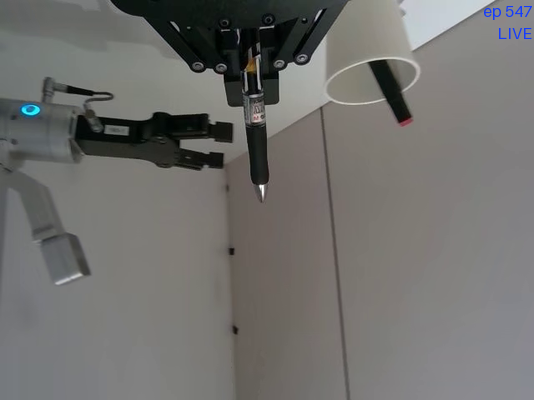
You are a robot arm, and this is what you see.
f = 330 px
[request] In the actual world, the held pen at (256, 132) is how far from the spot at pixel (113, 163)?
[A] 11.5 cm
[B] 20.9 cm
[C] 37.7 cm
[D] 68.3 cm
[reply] D
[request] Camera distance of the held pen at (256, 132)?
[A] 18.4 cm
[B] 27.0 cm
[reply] A
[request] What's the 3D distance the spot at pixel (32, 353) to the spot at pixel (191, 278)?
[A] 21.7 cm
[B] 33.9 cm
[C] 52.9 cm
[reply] B
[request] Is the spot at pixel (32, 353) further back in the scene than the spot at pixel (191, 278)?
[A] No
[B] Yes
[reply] A
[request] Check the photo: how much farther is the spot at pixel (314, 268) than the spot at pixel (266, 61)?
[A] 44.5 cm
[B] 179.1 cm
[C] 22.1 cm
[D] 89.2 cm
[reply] A
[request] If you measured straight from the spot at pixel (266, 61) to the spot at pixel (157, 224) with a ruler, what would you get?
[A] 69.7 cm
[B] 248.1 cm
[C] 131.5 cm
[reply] A
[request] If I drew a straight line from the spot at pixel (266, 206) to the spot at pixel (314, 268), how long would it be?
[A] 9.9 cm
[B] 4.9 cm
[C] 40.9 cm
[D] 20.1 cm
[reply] D
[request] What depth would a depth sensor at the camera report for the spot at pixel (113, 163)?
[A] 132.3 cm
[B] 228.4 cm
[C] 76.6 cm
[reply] C
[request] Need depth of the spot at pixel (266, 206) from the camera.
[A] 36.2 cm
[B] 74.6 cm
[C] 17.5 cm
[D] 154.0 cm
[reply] B
